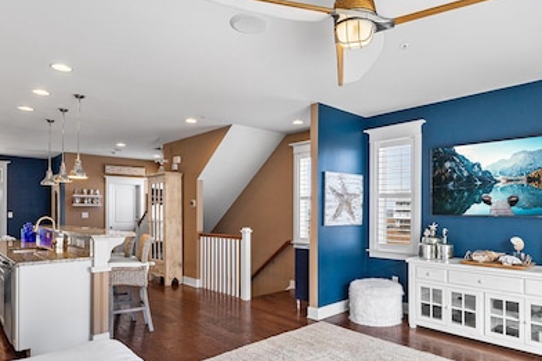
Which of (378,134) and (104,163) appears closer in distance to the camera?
(378,134)

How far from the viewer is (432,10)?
1767mm

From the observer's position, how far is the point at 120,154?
29.5 ft

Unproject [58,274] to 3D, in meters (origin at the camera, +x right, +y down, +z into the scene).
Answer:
(-1.95, 0.88, 3.45)

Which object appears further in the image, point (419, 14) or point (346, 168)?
point (346, 168)

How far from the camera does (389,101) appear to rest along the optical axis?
449cm

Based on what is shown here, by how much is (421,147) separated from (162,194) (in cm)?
445

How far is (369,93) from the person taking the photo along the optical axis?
4.18 m

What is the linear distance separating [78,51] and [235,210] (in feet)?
15.5

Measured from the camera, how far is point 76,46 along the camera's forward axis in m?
3.15

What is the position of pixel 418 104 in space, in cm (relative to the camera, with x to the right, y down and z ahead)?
(183, -92, 458)

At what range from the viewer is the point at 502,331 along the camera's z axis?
3334mm

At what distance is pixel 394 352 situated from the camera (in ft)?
10.8

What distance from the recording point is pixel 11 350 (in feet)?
11.5

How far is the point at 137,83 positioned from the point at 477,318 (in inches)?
166

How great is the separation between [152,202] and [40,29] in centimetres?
454

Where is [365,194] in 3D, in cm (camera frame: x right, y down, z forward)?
(133, 21, 508)

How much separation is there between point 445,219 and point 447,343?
4.78ft

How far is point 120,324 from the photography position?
165 inches

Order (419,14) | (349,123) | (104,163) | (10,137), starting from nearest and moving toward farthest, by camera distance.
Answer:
(419,14) → (349,123) → (10,137) → (104,163)

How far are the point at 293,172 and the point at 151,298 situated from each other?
118 inches

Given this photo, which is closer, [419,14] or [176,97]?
[419,14]

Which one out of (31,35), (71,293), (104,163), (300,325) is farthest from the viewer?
(104,163)
